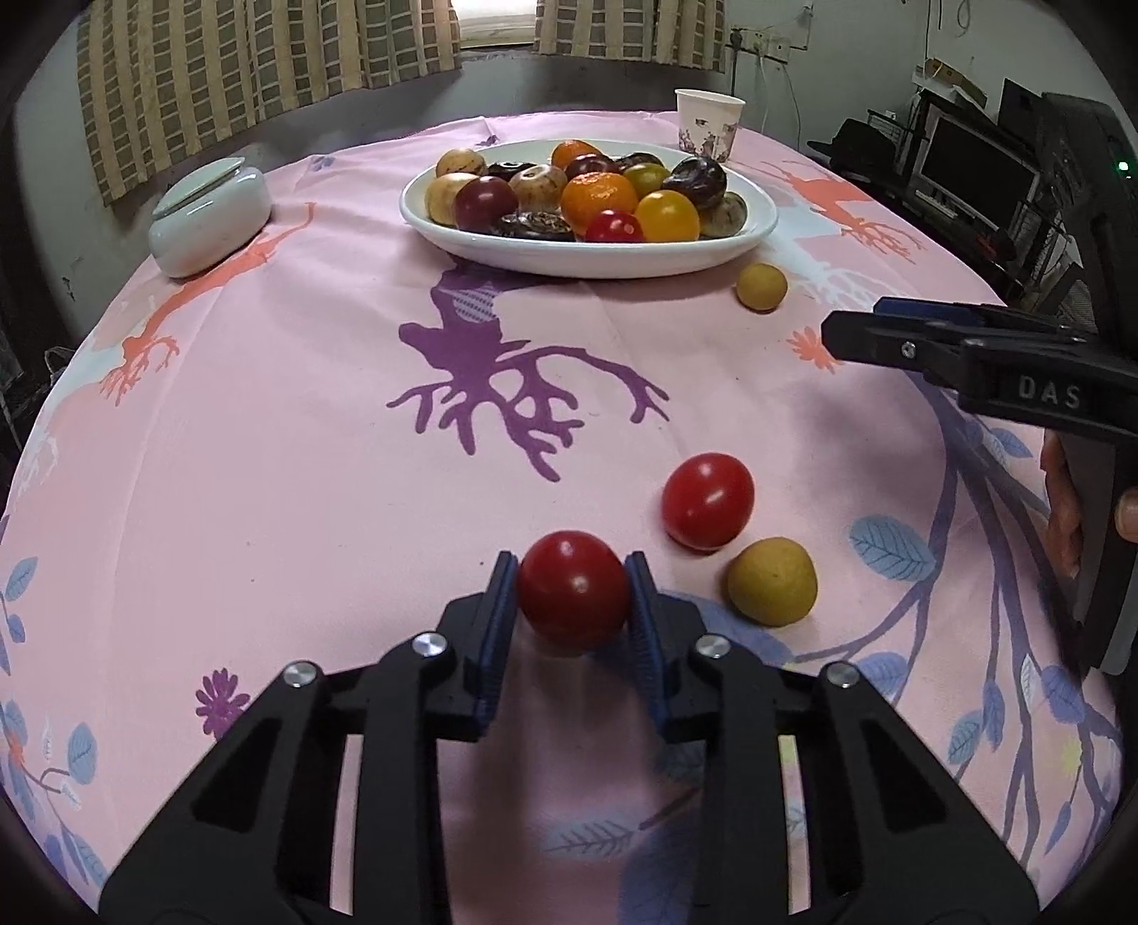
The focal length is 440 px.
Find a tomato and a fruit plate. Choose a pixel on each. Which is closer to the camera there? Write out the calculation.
Tomato: pixel (572, 588), depth ≈ 10.1 cm
Fruit plate: pixel (753, 213), depth ≈ 25.1 cm
Comparison: 10.1 < 25.1
Closer: tomato
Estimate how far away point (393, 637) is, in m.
0.11
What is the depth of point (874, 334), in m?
0.12
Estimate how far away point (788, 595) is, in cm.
10.4
